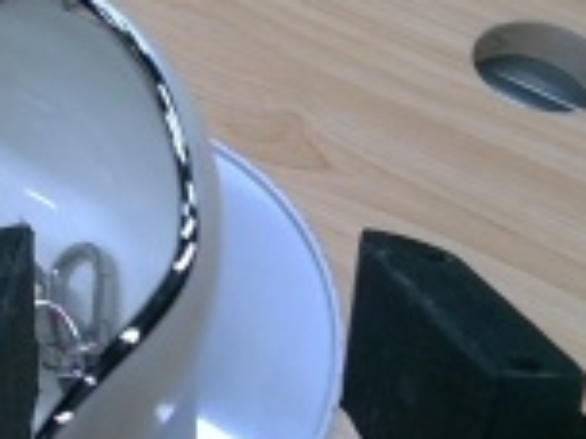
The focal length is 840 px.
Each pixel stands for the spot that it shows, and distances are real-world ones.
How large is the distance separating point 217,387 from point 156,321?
82 millimetres

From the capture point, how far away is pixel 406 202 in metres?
0.290

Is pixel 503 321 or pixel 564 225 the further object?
pixel 564 225

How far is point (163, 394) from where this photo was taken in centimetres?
16.5

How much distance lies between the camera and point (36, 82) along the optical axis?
192 millimetres

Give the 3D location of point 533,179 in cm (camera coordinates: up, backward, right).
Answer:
(1.3, -30.4, 7.8)

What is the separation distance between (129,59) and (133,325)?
0.054 meters

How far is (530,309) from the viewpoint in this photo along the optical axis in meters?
0.270

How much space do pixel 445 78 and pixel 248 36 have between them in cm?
7.5

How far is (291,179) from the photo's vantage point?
11.41 inches

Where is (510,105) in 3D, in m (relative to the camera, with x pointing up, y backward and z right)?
(0.040, -0.325, 0.076)

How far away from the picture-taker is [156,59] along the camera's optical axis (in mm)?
164

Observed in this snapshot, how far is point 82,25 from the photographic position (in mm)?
166

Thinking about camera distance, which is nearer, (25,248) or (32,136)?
(25,248)

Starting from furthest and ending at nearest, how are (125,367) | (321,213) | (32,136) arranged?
(321,213) → (32,136) → (125,367)

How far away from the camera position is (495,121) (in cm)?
31.9

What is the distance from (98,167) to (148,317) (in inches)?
2.50

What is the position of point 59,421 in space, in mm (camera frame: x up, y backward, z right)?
(-34, -135, -39)

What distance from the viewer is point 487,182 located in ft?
0.986

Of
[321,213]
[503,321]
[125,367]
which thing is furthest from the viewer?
[321,213]

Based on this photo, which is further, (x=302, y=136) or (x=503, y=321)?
(x=302, y=136)

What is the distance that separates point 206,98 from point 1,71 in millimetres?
119

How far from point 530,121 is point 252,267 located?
12.9 centimetres
